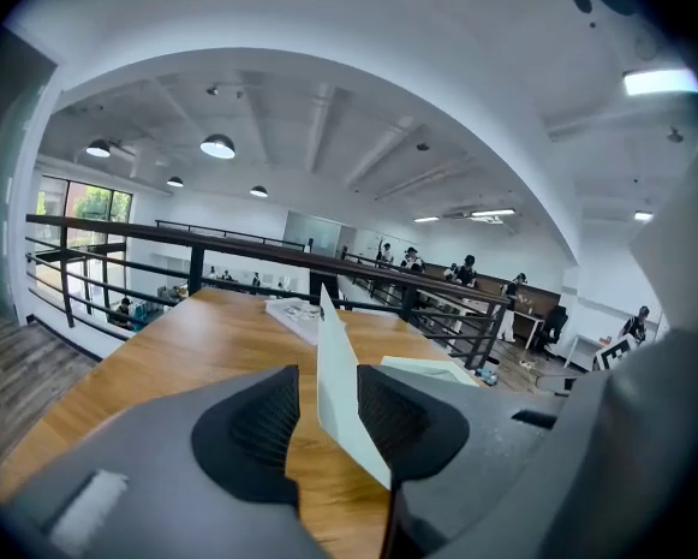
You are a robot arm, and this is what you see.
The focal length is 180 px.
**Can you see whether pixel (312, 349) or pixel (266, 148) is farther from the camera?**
pixel (266, 148)

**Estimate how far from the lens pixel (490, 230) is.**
15.3 feet

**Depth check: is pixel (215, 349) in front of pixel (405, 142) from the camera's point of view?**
yes

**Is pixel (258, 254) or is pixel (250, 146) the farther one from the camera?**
pixel (250, 146)

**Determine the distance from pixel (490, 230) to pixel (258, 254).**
20.5 feet

